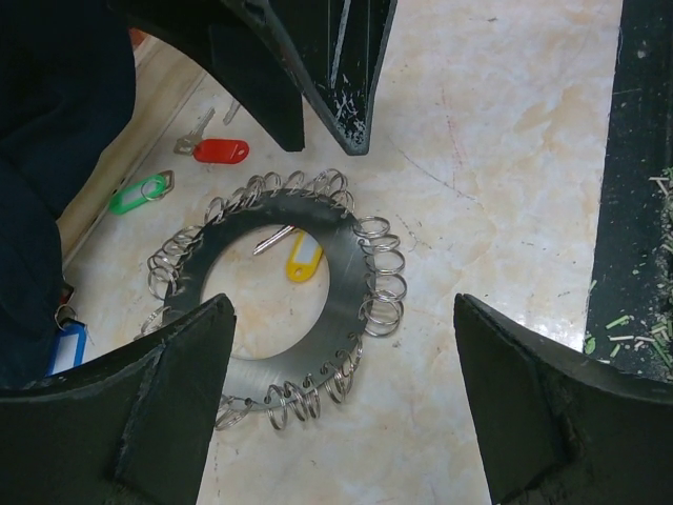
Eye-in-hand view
> From the camera's viewpoint, should the green-tagged key at x=137, y=194 be moved right or left to close the sideways gap to the yellow-tagged key at x=303, y=256?
right
> Tap the blue-tagged key at x=65, y=347 on its side farthest from the yellow-tagged key at x=303, y=256. Does it scoot left or right as the camera sees it?
right
> Using screen coordinates where y increases downward, is the dy needed to move a cursor from the red-tagged key at x=221, y=150 to the blue-tagged key at x=65, y=347 negative or positive?
positive
> Would pushing the red-tagged key at x=221, y=150 away from the blue-tagged key at x=65, y=347 send it rightward in this image?
yes
> Suppose the lens faces south horizontally: is the red-tagged key at x=221, y=150 more to the west or east of the image centre?
east
